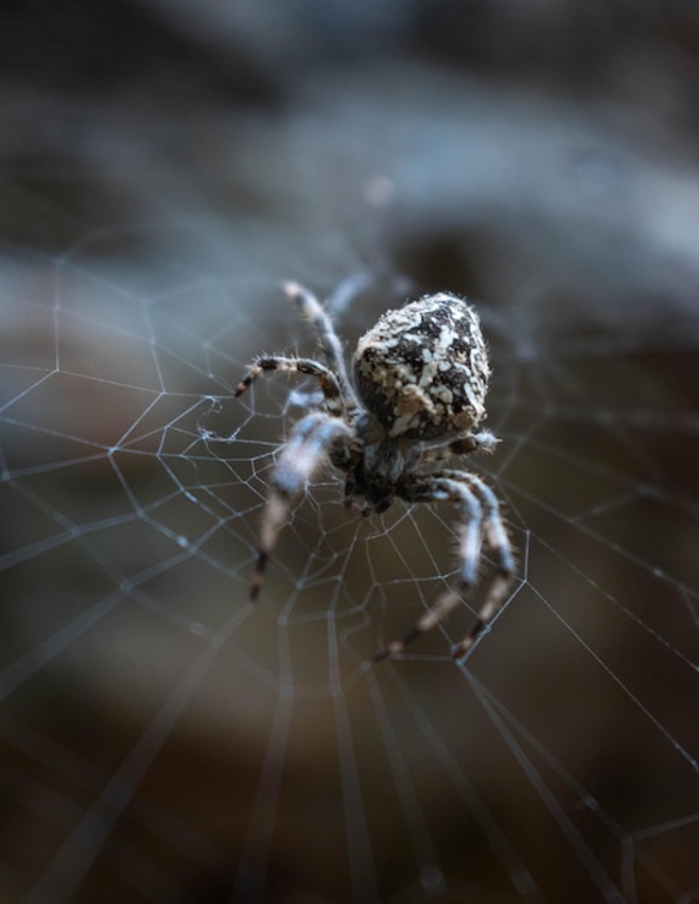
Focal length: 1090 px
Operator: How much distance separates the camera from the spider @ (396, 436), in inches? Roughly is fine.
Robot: Approximately 3 in
